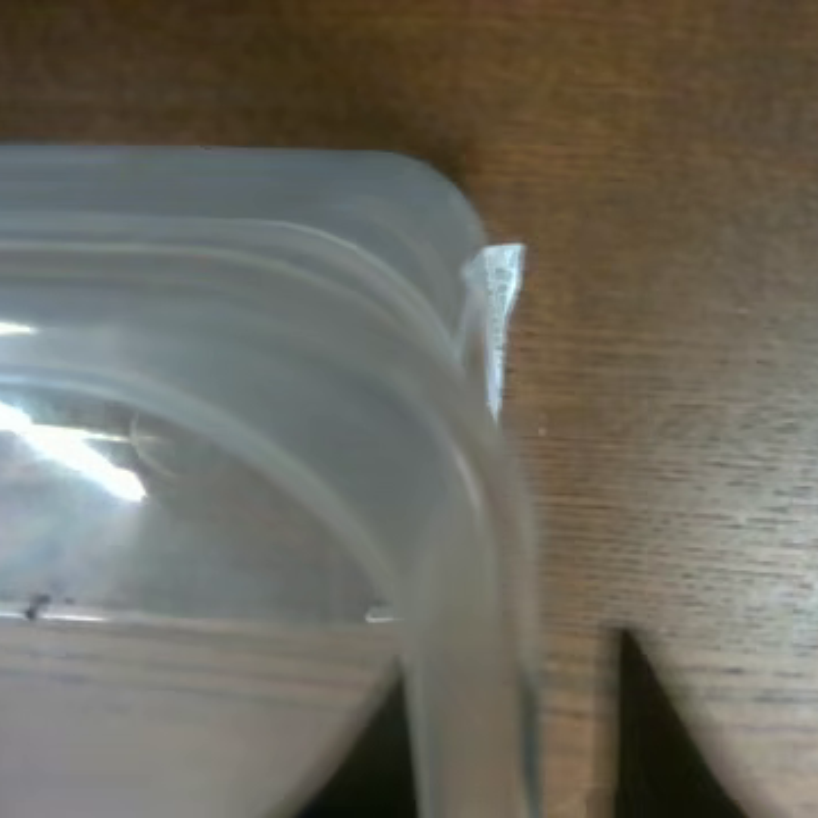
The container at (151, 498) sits 4.3 inches from the gripper's fingertips.
